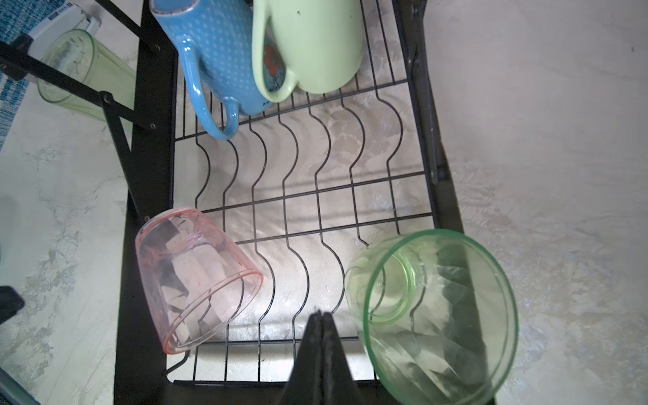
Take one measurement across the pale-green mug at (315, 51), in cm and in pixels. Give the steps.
Actual span ≈ 10.4 cm
Opposite edges: (252, 51), (362, 51)
Span in pixels = 362 − 252 = 110 px
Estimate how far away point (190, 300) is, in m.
0.175
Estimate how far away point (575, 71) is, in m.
0.216
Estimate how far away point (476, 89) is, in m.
0.232
